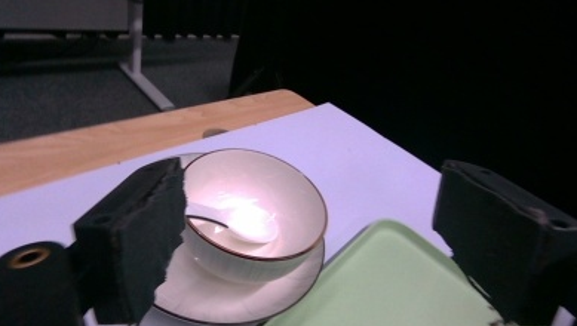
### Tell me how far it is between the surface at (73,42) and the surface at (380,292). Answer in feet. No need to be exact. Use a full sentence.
The direct distance between the surface at (73,42) and the surface at (380,292) works out to 8 feet.

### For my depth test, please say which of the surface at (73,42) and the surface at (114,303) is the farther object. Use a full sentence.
Comparing the surface at (73,42) with the surface at (114,303), the object at greater depth is the surface at (73,42).

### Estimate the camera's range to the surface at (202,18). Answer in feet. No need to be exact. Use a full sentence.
The distance from the camera to the surface at (202,18) comes out to 8 feet.

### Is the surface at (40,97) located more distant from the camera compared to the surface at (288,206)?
Yes.

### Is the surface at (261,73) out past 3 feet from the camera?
Yes.

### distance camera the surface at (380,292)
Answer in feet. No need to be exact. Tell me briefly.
The depth of the surface at (380,292) is 1 foot.

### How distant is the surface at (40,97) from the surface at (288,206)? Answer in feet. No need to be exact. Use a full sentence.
In the real scene, the surface at (288,206) and the surface at (40,97) are separated by 6 feet, point to point.

